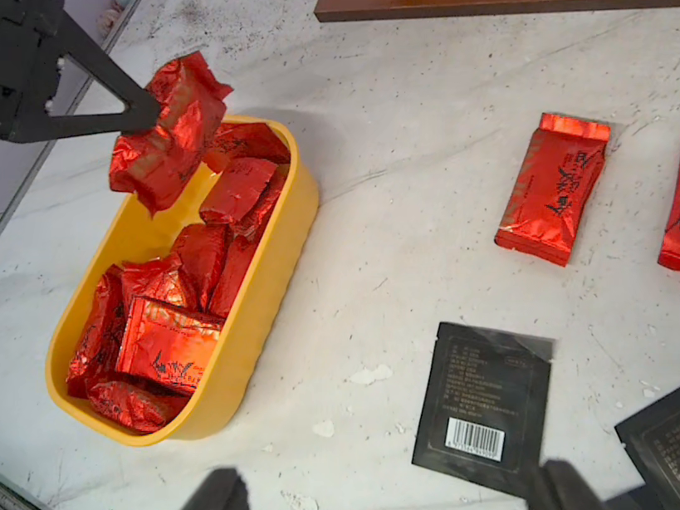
the red tea bag at pixel x=562, y=164 span across:
5 cm
the red tea bag at pixel x=562, y=164 span:
10 cm
